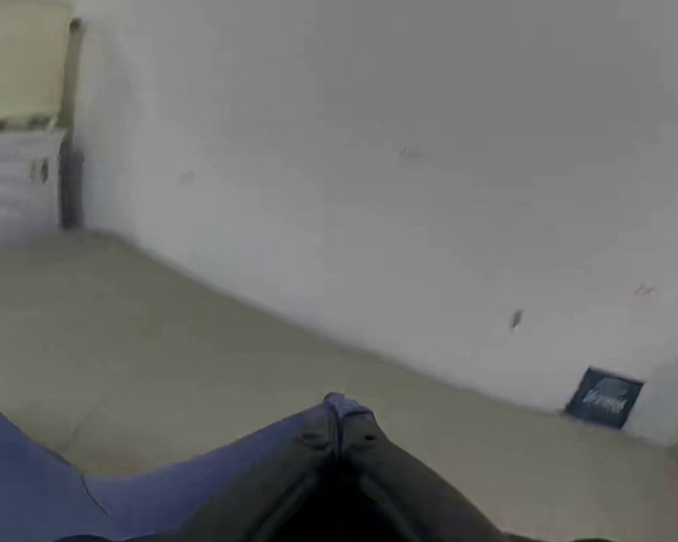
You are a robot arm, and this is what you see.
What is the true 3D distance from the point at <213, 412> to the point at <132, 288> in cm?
approx. 50.0 cm
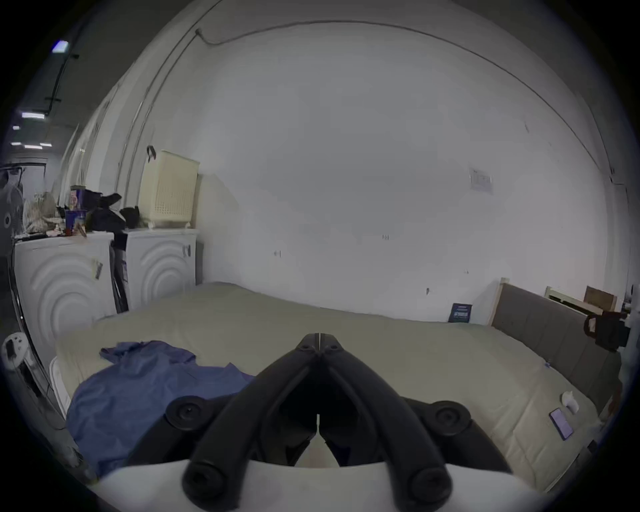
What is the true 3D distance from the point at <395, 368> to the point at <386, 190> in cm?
approx. 90.8 cm
